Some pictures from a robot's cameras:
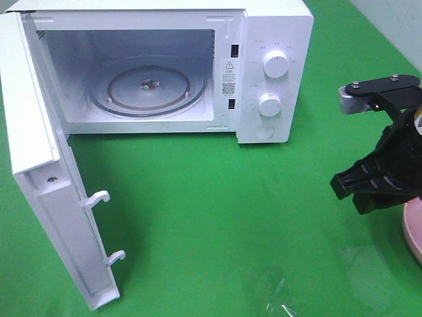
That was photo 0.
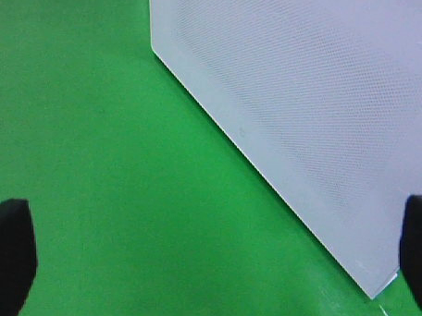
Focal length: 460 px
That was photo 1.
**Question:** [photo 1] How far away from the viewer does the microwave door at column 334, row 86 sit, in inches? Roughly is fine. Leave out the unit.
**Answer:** 11

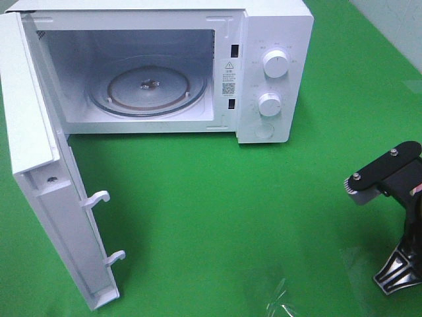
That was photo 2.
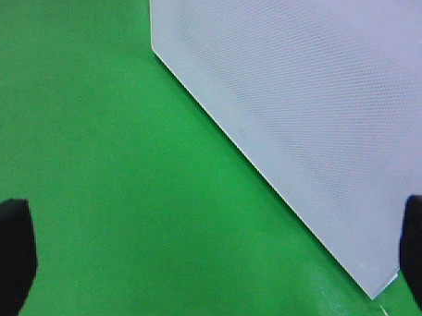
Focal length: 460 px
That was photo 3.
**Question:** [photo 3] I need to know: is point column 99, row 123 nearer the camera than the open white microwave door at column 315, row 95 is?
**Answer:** No

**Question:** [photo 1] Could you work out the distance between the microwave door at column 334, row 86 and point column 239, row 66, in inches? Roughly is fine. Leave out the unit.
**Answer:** 4

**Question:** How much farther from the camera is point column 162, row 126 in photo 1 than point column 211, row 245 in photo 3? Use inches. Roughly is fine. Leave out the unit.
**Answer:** 3

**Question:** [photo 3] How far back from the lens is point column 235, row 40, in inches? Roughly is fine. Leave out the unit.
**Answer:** 15

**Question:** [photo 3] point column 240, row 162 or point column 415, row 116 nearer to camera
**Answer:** point column 415, row 116

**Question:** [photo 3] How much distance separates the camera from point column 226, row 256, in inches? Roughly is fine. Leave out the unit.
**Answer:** 16

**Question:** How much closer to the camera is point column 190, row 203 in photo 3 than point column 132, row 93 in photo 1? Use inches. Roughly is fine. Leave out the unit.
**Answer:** 3

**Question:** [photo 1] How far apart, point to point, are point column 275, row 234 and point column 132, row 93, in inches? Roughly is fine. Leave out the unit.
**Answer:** 9

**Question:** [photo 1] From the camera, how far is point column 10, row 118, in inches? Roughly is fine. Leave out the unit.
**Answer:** 19

